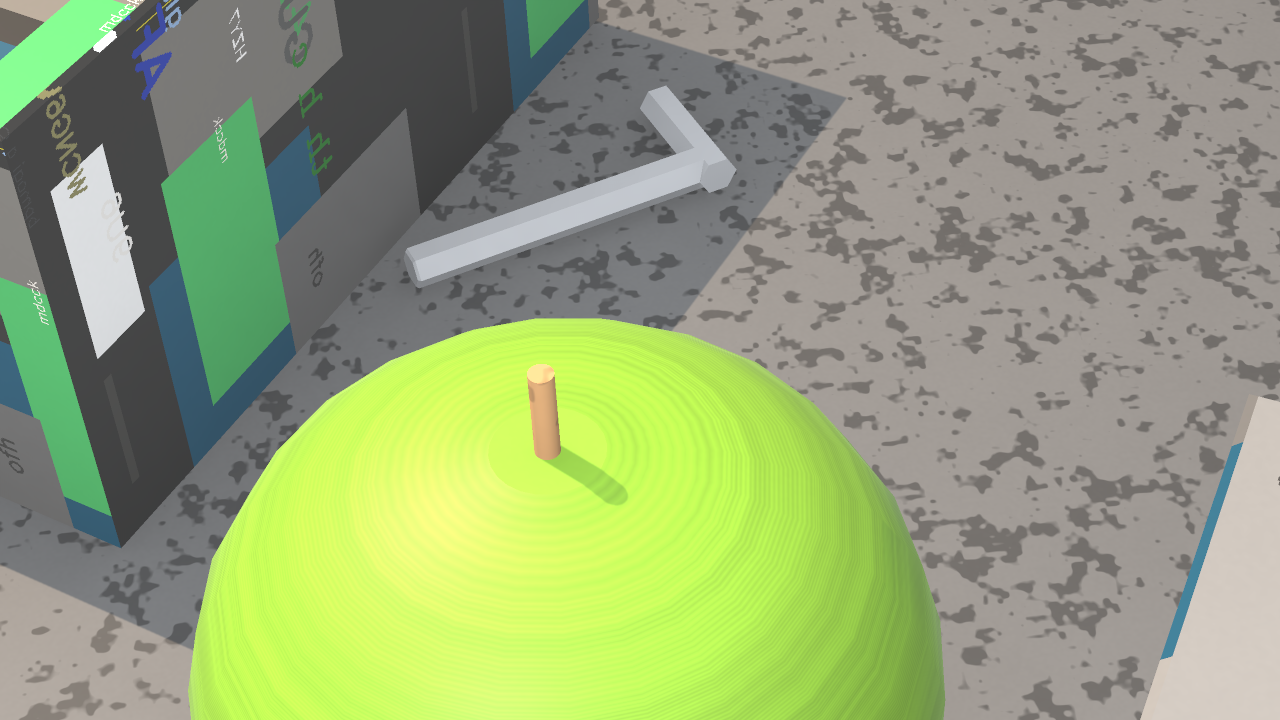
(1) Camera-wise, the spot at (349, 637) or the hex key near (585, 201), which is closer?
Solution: spot at (349, 637)
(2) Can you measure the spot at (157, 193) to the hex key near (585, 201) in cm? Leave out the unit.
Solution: 7.7
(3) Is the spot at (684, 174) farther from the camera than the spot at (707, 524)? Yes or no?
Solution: Yes
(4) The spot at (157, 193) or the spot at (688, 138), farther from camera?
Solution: spot at (688, 138)
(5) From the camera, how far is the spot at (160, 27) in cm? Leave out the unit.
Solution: 27.6
